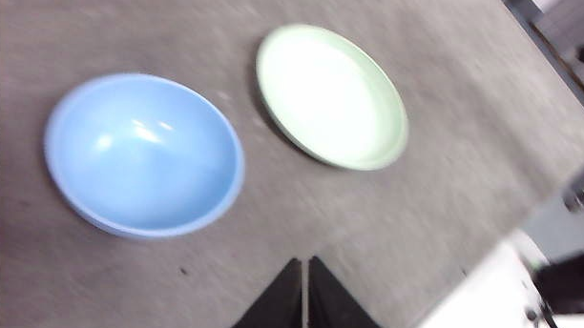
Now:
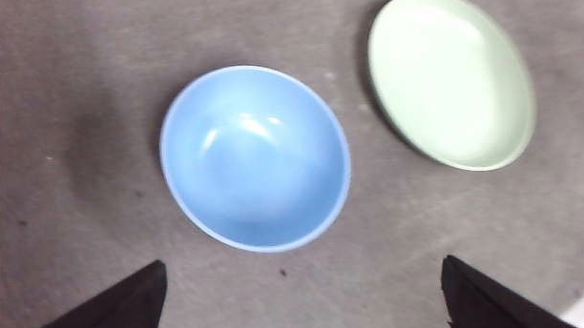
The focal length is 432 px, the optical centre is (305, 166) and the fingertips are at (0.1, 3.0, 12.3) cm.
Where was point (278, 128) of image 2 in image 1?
[170, 133]
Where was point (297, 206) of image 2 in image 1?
[193, 202]
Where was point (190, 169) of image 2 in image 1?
[80, 170]
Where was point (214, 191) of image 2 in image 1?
[104, 189]
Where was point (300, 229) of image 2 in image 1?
[195, 217]
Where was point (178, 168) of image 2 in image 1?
[68, 167]
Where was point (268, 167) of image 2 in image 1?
[162, 170]
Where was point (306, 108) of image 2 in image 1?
[198, 112]
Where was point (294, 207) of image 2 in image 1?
[190, 203]
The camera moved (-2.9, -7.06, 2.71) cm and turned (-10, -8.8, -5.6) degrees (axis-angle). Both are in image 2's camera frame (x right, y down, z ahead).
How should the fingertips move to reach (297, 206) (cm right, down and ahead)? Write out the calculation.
Match in image 1: (193, 202)
Lens distortion: small
With the camera's turn undone = (193, 202) rotated by (10, 8.8, 5.6) degrees = (262, 119)
Parallax in y = 119 − 206 = -87 px
Pixels from centre = 119 − 166 = -47 px
Depth = (focal length × move down − pixels from centre × move ahead) ÷ parallax = (432 × (-7.06) − (-47) × 2.71) ÷ (-87) = (-3049.92 − (-127.37)) ÷ (-87) = -2922.55 ÷ (-87) = 33.6 cm
Right of the camera = (x − centre x) × depth ÷ focal length = (297 − 305) × 33.6 ÷ 432 = -0.6 cm
Down from the camera = (y − centre y) × depth ÷ focal length = (206 − 166) × 33.6 ÷ 432 = 3.1 cm
From the fingertips = (right, down, depth) − fingertips = (-0.6, 3.1, 33.6) − (0.1, 3.0, 12.3) = (-0.7, 0.1, 21.3) cm
Between the fingers? no
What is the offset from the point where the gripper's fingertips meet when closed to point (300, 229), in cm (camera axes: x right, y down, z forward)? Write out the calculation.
Match in image 1: (195, 217)
Lens distortion: small
With the camera's turn undone = (195, 217) rotated by (10, 8.8, 5.6) degrees = (263, 134)
Parallax in y = 134 − 229 = -95 px
Pixels from centre = 134 − 166 = -32 px
Depth = (focal length × move down − pixels from centre × move ahead) ÷ parallax = (432 × (-7.06) − (-32) × 2.71) ÷ (-95) = (-3049.92 − (-86.72)) ÷ (-95) = -2963.2 ÷ (-95) = 31.2 cm
Right of the camera = (x − centre x) × depth ÷ focal length = (300 − 305) × 31.2 ÷ 432 = -0.4 cm
Down from the camera = (y − centre y) × depth ÷ focal length = (229 − 166) × 31.2 ÷ 432 = 4.5 cm
From the fingertips = (right, down, depth) − fingertips = (-0.4, 4.5, 31.2) − (0.1, 3.0, 12.3) = (-0.5, 1.5, 18.9) cm
Between the fingers? no
